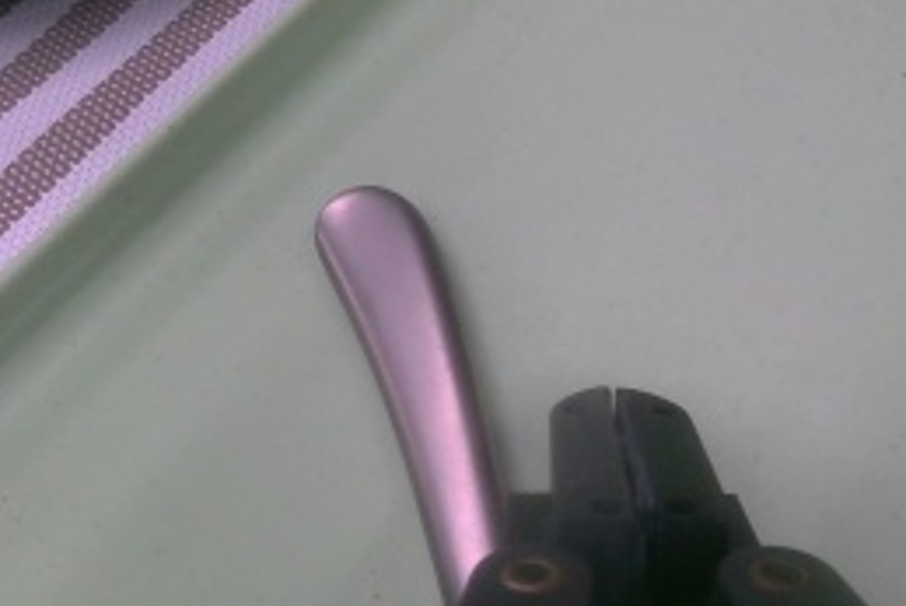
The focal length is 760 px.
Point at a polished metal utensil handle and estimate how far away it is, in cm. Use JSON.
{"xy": [400, 345], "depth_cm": 12.3}
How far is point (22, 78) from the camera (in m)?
0.154
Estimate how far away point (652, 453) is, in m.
0.086
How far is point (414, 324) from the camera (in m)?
0.124
